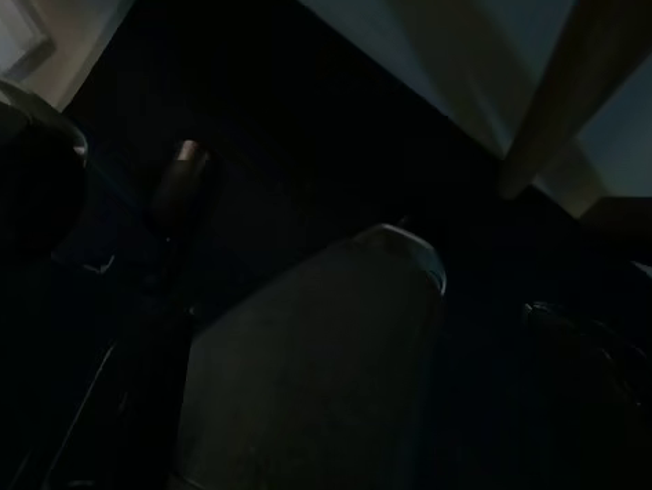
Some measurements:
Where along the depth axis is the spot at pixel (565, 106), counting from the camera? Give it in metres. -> Close to 0.306 m.
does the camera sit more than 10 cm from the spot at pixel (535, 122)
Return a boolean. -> true
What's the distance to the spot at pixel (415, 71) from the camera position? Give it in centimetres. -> Estimated at 58.7 cm.
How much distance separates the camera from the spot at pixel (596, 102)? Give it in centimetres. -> About 30.0 cm.
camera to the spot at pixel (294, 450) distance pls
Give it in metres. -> Around 0.104 m.
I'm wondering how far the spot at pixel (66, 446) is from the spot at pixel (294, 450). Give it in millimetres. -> It comes to 46 mm.
